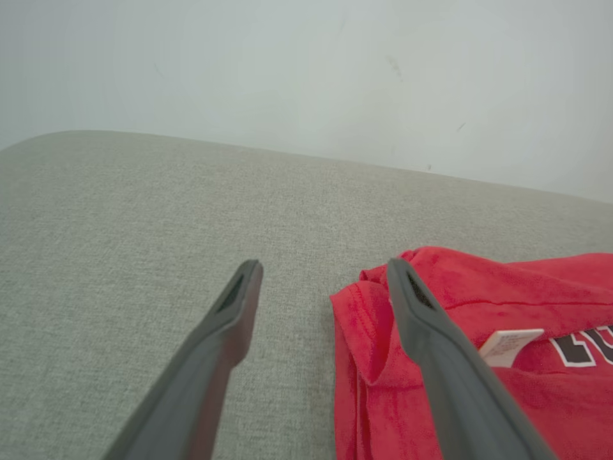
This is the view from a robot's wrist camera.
A string stretched from the spot at (110, 69) to the spot at (266, 104) would measure 11 inches.
A string stretched from the spot at (64, 203) to the spot at (190, 444) would measure 11 inches.
A string stretched from the spot at (86, 352) to the spot at (118, 43) would measure 23 inches.
The spot at (266, 104) is at a depth of 23 inches.
